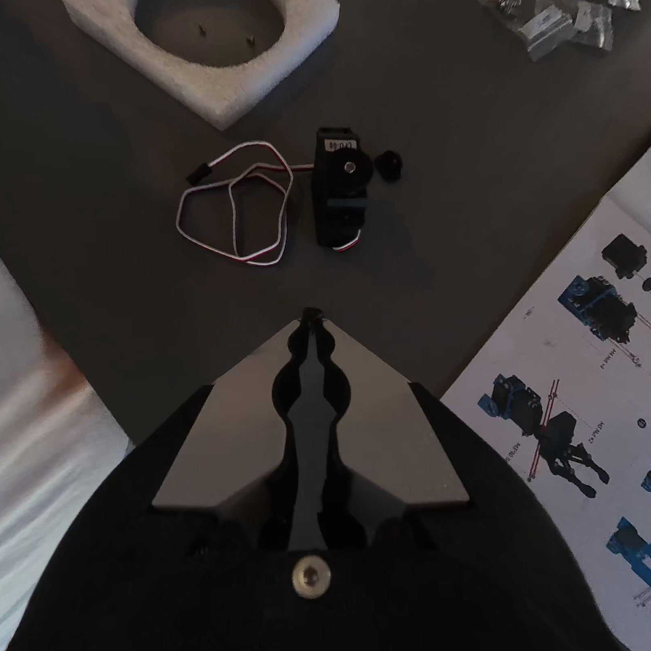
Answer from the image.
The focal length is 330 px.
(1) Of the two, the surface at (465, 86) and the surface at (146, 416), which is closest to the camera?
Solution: the surface at (146, 416)
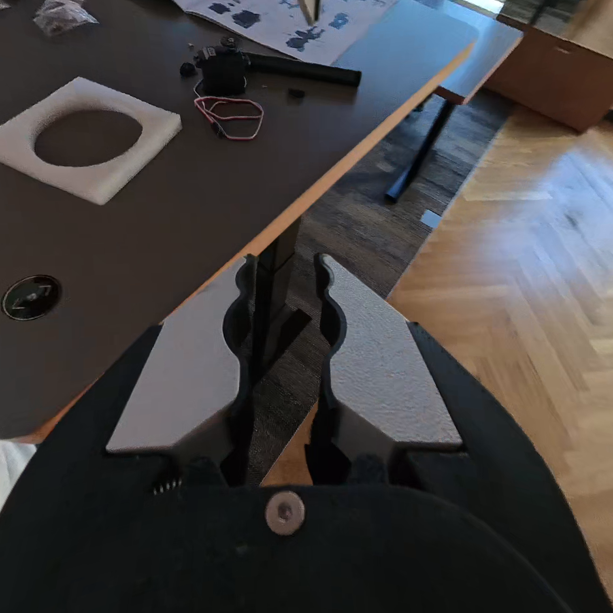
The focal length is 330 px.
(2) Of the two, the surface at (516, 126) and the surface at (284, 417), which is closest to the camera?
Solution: the surface at (284, 417)
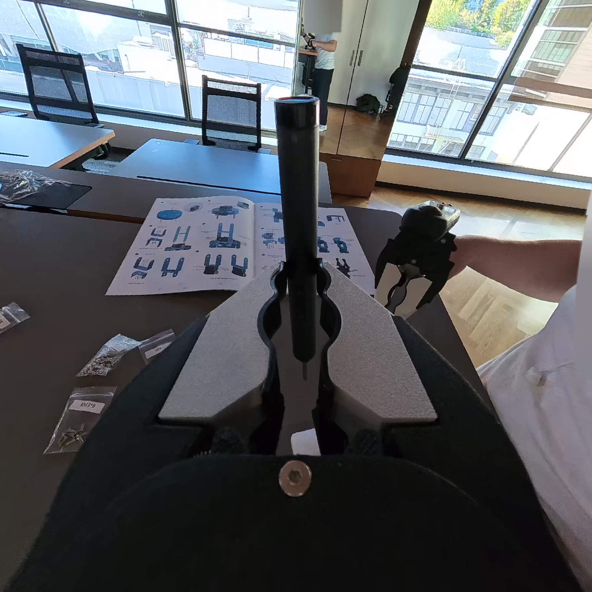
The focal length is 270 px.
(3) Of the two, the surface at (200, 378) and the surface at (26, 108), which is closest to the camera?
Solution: the surface at (200, 378)
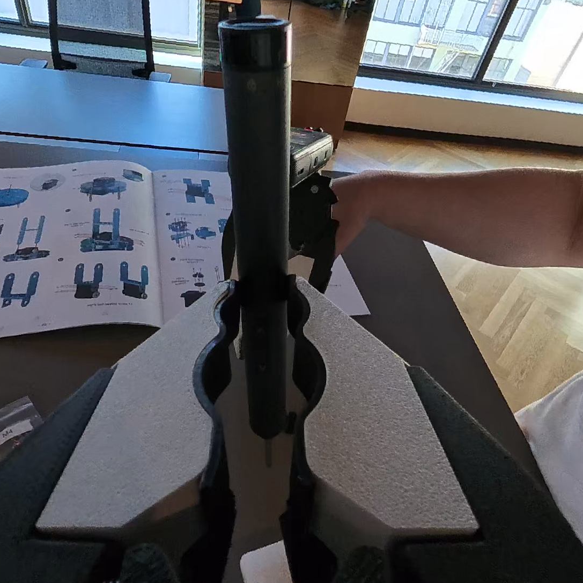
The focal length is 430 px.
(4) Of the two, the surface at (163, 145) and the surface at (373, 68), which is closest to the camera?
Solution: the surface at (163, 145)
